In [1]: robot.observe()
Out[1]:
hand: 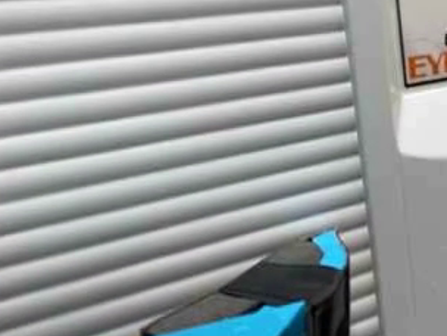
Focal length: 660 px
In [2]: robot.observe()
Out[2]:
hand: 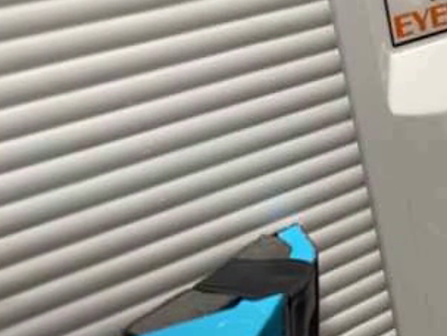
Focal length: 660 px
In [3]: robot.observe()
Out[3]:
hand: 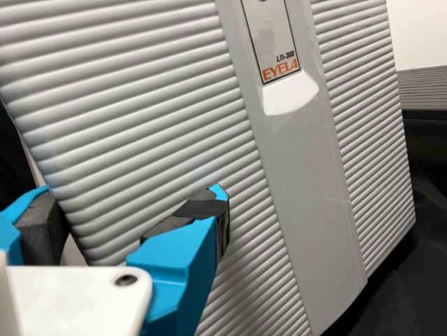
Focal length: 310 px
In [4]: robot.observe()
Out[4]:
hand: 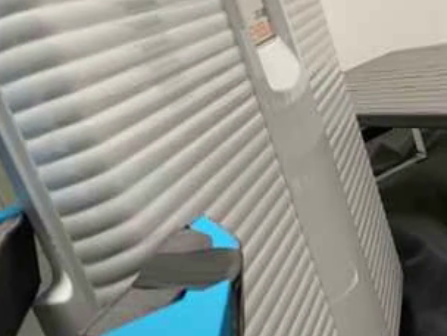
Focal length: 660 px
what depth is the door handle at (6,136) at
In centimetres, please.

13.6 cm.

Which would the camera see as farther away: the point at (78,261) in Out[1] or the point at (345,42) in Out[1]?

The point at (345,42) in Out[1] is the more distant one.

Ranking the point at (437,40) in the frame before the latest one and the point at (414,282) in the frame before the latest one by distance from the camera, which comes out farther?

The more distant is the point at (437,40) in the frame before the latest one.

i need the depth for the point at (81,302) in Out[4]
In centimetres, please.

Somewhere near 14.0 cm.

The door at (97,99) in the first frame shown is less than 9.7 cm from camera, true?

No.

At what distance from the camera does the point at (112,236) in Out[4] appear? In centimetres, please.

About 13.8 cm from the camera.

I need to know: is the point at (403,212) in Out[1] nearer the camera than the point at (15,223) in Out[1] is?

No.

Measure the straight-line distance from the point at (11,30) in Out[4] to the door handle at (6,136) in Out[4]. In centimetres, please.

roughly 2.1 cm

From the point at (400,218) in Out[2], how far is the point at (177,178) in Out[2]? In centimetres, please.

Estimated: 8.4 cm.

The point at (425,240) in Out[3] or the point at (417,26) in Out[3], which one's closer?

Going with the point at (425,240) in Out[3].

